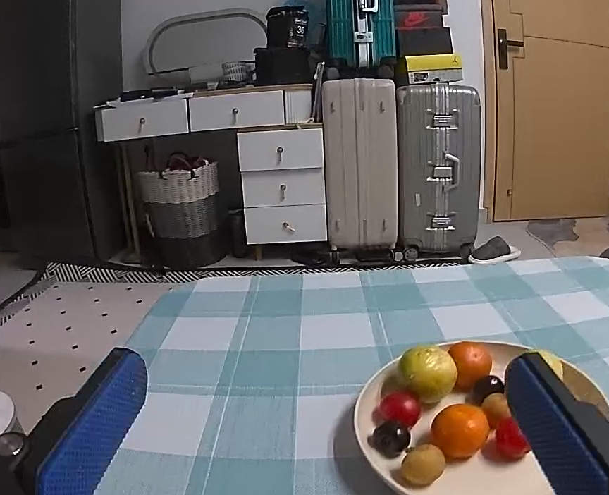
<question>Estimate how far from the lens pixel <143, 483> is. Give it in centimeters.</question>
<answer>26.3 centimeters</answer>
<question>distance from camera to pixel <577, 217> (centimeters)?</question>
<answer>225.7 centimeters</answer>
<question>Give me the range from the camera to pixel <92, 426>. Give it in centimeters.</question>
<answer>7.9 centimeters</answer>
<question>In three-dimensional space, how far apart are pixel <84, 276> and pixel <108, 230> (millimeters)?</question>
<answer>270 millimeters</answer>
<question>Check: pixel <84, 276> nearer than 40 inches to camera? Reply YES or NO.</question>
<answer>NO</answer>
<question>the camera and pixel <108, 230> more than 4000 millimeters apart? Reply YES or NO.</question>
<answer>NO</answer>
